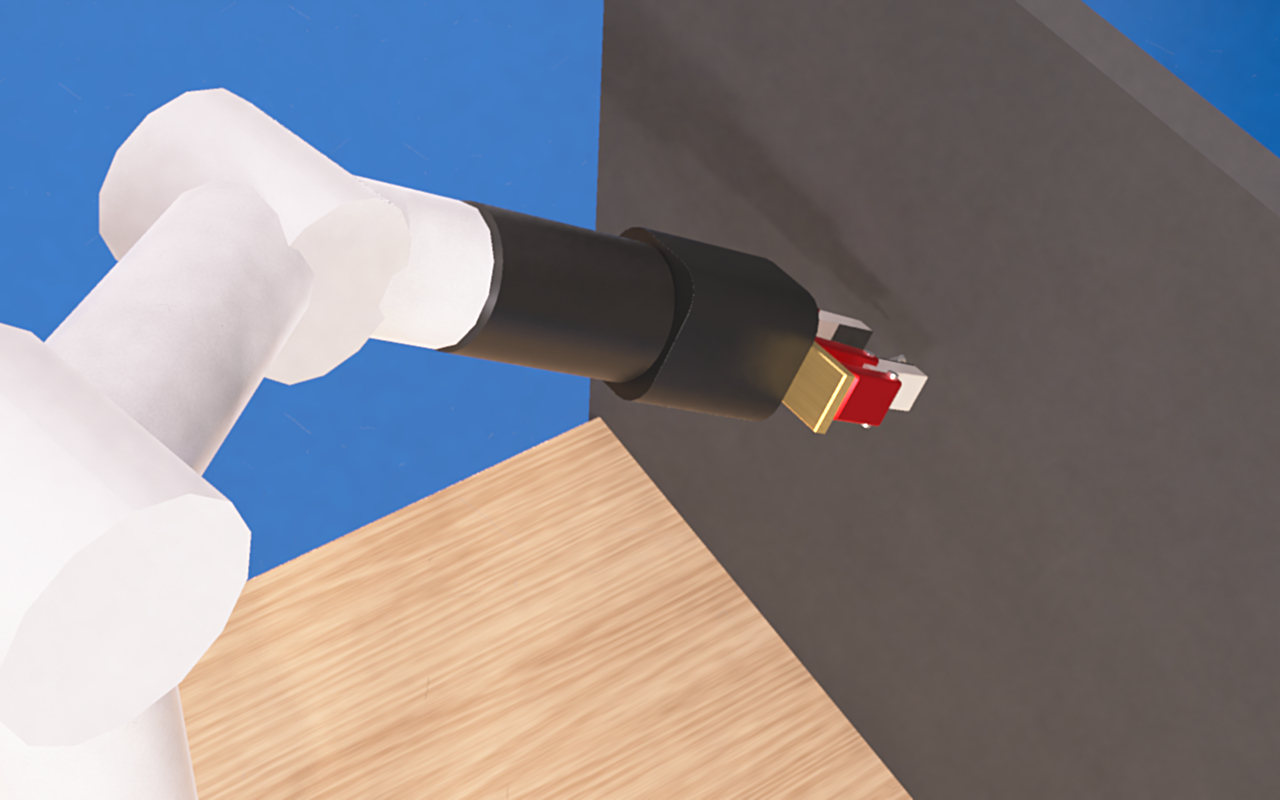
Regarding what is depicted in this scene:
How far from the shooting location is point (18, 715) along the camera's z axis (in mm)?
363

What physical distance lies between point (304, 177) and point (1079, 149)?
0.894 feet

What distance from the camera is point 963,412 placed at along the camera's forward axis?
770 mm

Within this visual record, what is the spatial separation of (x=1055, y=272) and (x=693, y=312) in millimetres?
143

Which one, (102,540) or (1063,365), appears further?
(1063,365)

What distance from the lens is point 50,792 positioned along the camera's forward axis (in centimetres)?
42.1

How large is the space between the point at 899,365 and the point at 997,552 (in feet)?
0.393

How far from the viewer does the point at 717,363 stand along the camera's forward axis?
2.128ft

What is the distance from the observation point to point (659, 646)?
1012 millimetres

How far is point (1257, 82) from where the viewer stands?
284.6 centimetres

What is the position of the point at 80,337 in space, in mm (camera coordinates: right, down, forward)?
(-127, -14, 422)

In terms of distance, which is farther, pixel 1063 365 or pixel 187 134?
pixel 1063 365

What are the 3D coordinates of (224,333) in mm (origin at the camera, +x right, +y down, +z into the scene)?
(-101, -16, 454)

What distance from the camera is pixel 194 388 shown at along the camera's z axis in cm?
42.8

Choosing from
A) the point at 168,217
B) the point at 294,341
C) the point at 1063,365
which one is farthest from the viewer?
the point at 1063,365

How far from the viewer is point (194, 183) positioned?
52.5 centimetres

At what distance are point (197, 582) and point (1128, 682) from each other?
466 millimetres

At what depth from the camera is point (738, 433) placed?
96.2cm

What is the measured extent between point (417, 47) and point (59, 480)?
2522mm

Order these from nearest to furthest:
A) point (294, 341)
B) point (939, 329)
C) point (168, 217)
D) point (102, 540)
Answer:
point (102, 540) → point (168, 217) → point (294, 341) → point (939, 329)

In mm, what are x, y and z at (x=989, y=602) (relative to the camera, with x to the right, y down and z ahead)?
(153, 88, 813)

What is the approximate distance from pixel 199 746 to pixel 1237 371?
578 mm
